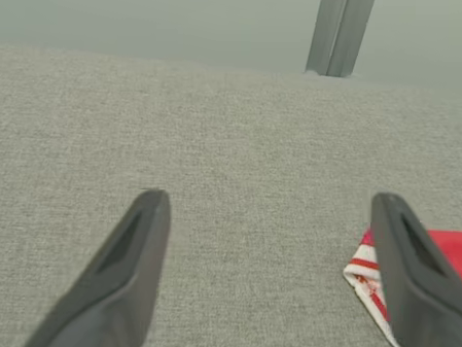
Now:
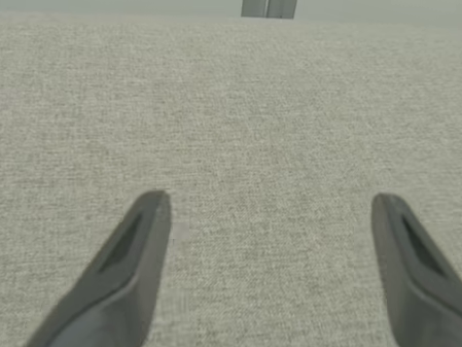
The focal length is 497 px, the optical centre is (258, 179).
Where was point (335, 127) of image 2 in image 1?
[391, 175]
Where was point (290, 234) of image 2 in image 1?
[355, 250]
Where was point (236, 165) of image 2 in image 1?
[315, 196]
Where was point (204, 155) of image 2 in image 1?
[292, 187]
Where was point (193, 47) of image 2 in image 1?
[280, 101]
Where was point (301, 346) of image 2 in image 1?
[361, 324]
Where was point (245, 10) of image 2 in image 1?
[309, 60]
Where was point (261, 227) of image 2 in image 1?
[334, 243]
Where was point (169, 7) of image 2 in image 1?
[243, 52]
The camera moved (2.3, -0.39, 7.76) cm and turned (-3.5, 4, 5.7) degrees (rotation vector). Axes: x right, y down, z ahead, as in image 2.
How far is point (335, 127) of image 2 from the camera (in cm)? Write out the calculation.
Same point in image 1: (391, 175)
Lens distortion: small
Corrected for the turn = (391, 175) rotated by (3.5, -4, -5.7) degrees = (352, 134)
Parallax in x = 352 - 335 = 17 px
Pixels from centre = 352 - 258 = 94 px
Depth = (focal length × move right - pixels from centre × move ahead) / parallax = (497 × 2.3 - 94 × 7.76) / 17 = (1143.1 - 729.44) / 17 = 413.66 / 17 = 24.3 cm
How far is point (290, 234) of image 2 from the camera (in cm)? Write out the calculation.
Same point in image 1: (355, 250)
Lens distortion: small
Corrected for the turn = (355, 250) rotated by (3.5, -4, -5.7) degrees = (324, 211)
Parallax in x = 324 - 290 = 34 px
Pixels from centre = 324 - 258 = 66 px
Depth = (focal length × move right - pixels from centre × move ahead) / parallax = (497 × 2.3 - 66 × 7.76) / 34 = (1143.1 - 512.16) / 34 = 630.94 / 34 = 18.6 cm
